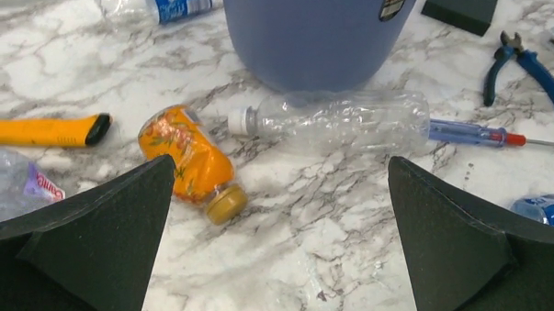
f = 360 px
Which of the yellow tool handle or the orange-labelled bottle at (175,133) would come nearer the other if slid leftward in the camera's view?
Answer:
the orange-labelled bottle
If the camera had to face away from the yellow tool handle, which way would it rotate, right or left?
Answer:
right
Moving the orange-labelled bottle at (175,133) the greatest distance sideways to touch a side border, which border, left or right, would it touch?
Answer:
right
